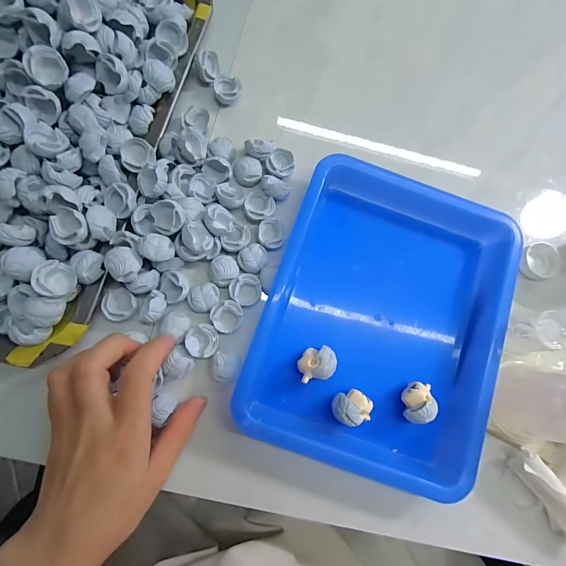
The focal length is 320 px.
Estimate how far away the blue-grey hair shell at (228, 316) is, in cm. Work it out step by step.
Opposite edges: (226, 299), (226, 334)
Physical span ≈ 2.6 cm
Span in the image = 334 - 299 = 35 px
Depth = focal length · physical span / span in the image = 320 · 2.6 / 35 = 23.8 cm
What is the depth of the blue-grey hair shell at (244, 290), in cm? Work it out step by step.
Opposite edges: (244, 273), (244, 307)
Physical span ≈ 2.6 cm
Span in the image = 307 - 273 = 34 px
Depth = focal length · physical span / span in the image = 320 · 2.6 / 34 = 24.5 cm
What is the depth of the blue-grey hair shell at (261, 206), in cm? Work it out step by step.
Opposite edges: (243, 206), (275, 206)
Physical span ≈ 2.6 cm
Span in the image = 275 - 243 = 32 px
Depth = focal length · physical span / span in the image = 320 · 2.6 / 32 = 26.0 cm
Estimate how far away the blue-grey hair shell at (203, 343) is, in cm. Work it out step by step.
Opposite edges: (183, 341), (219, 341)
Physical span ≈ 2.6 cm
Span in the image = 219 - 183 = 36 px
Depth = focal length · physical span / span in the image = 320 · 2.6 / 36 = 23.1 cm
